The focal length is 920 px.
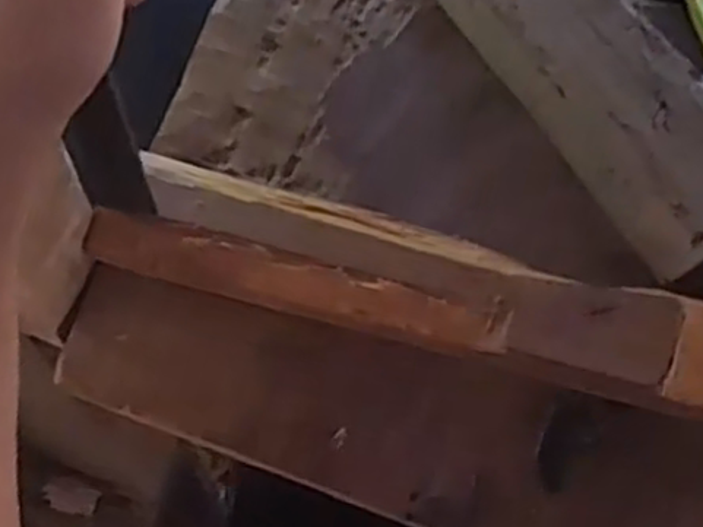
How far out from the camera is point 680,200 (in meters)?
0.29

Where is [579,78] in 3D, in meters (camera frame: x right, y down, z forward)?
(0.077, -0.062, 0.308)

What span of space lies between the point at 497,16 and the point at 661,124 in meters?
0.07

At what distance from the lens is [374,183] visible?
34.4 cm

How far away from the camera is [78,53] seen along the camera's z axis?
0.20 m

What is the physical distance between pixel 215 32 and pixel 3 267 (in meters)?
0.17

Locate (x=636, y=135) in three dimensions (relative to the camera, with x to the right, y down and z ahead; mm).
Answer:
(93, -42, 299)

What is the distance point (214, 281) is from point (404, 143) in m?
0.09

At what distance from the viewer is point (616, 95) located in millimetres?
304

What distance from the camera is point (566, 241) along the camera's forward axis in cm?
32.7

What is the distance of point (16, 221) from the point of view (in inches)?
8.90

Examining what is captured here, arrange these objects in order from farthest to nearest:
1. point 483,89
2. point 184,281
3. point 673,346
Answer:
point 483,89, point 184,281, point 673,346

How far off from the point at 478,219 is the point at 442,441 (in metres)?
0.08

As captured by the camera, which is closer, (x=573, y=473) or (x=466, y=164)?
(x=573, y=473)

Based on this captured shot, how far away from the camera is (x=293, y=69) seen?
1.189ft

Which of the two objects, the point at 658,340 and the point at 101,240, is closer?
the point at 658,340

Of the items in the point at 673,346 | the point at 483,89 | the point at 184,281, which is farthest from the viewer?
the point at 483,89

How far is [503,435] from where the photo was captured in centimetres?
30.4

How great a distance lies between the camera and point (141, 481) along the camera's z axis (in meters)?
0.54

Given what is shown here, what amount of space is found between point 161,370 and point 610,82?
0.18 meters

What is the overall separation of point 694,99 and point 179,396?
0.20 meters

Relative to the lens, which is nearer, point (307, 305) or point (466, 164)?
point (307, 305)

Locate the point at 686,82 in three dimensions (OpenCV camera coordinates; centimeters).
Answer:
(11.2, -6.1, 30.5)
